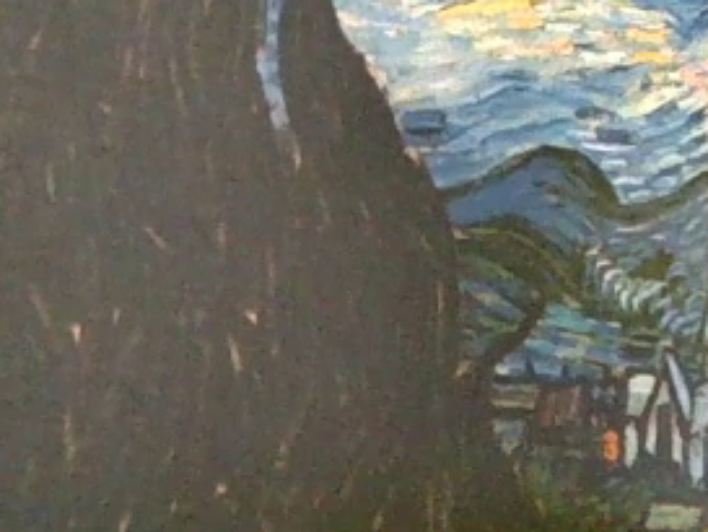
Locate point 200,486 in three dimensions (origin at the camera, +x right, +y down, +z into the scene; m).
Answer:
(-0.009, 0.013, 0.062)

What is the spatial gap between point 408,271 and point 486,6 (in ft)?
0.072

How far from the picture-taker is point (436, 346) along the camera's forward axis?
0.242 feet

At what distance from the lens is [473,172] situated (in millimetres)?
76

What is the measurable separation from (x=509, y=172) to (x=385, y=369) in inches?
0.76

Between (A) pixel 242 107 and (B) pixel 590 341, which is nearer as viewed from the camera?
(A) pixel 242 107

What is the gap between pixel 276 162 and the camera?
0.213 ft

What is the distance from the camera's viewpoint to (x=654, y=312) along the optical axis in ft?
0.300

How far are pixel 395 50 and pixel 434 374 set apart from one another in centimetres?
2.3

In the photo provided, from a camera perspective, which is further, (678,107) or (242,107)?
(678,107)

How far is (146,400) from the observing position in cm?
6.0

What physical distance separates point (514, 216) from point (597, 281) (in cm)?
1.1

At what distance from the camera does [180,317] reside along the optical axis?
0.061 meters

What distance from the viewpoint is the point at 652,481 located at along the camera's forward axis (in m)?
0.091

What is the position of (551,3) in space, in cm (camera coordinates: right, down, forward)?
(1.6, -2.1, 8.3)

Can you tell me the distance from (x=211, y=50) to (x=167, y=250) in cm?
1.3

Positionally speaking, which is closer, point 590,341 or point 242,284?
point 242,284

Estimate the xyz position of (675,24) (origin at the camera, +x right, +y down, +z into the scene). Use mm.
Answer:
(30, -22, 94)

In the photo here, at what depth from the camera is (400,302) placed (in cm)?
7.2

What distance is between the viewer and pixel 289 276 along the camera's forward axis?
0.066m
